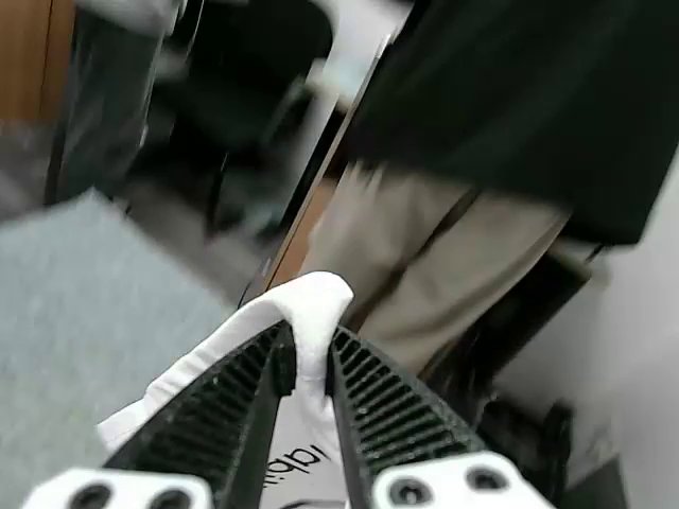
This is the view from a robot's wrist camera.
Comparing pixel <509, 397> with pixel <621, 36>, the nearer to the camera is pixel <621, 36>.
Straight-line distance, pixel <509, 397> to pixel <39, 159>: 1.81 m.
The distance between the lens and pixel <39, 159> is 1.71 m.
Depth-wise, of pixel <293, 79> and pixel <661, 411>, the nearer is pixel <661, 411>.
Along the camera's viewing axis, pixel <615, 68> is 0.52 m out.
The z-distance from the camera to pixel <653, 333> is 1.34 m.
